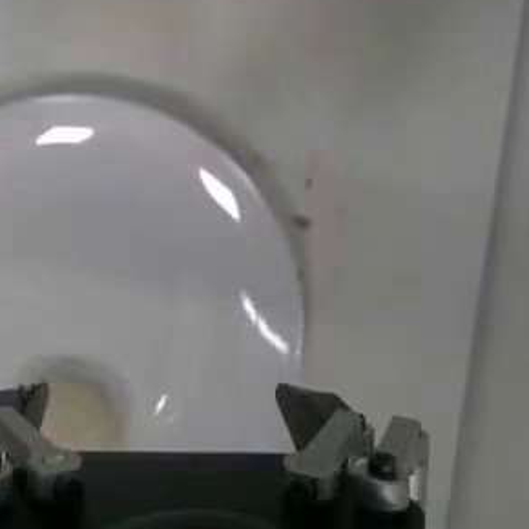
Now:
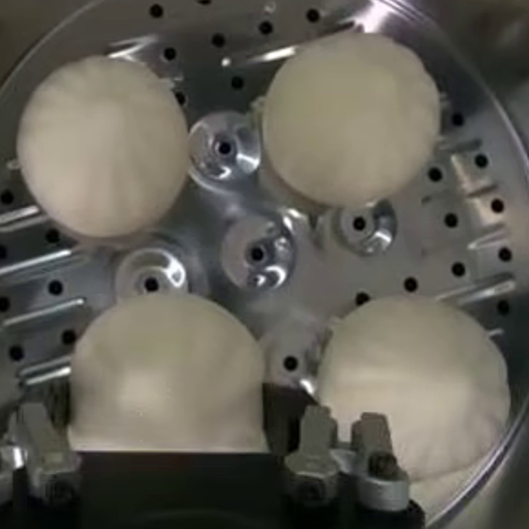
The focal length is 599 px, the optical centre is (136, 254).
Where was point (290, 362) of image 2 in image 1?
out of view
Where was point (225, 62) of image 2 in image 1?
out of view
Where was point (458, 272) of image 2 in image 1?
out of view
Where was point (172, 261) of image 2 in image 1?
out of view
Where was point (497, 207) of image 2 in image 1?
out of view
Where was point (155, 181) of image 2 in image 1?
out of view
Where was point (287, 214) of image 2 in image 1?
out of view
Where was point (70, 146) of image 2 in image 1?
out of view
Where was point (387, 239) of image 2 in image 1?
out of view
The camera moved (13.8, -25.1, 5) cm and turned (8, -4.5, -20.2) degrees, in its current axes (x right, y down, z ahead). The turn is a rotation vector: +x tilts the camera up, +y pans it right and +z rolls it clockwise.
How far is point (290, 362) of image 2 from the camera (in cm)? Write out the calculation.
Same point in image 1: out of view, so can't triangulate
Estimated depth ≈ 27.8 cm
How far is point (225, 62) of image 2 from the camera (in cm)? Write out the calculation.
Same point in image 1: out of view, so can't triangulate
Estimated depth ≈ 28.5 cm
